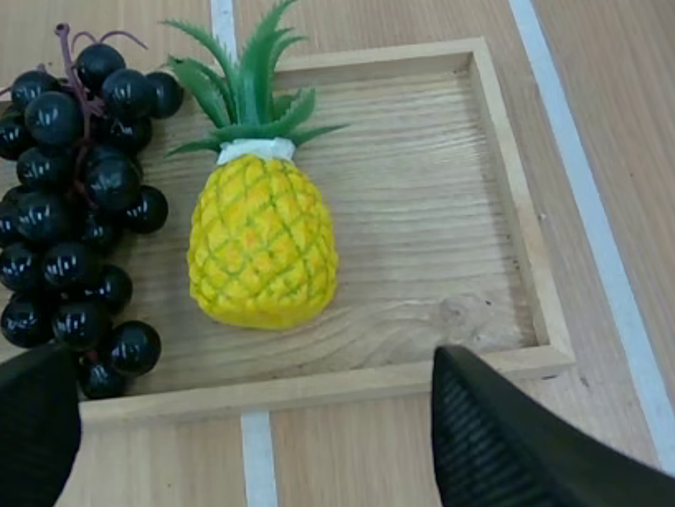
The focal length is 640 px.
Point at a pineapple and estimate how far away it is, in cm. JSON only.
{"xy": [261, 260], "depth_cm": 22.5}
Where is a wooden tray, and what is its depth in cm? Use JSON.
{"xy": [444, 260], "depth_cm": 28.4}
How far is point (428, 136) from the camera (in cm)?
31.0
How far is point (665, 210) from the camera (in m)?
0.300
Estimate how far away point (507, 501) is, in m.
0.079
